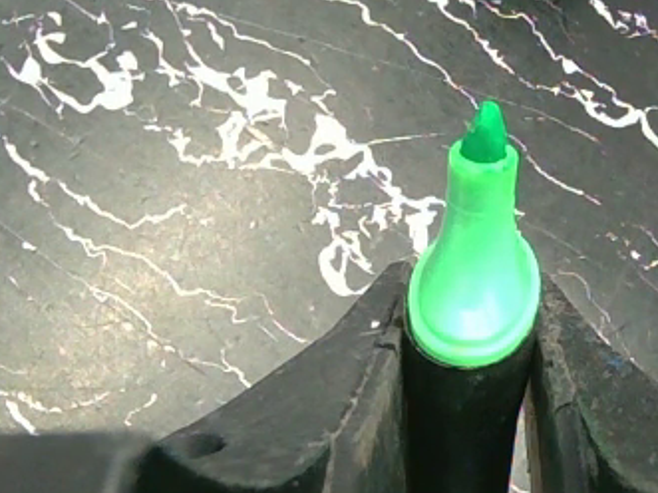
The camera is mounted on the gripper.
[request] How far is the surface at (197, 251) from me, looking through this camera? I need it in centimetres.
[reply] 33.1
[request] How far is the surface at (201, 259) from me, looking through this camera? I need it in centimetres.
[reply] 33.1
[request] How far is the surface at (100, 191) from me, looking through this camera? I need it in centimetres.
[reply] 33.0
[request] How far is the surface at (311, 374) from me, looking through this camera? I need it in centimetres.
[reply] 9.9
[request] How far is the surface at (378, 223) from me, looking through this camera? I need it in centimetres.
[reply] 34.8
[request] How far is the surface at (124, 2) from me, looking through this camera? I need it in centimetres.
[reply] 35.0
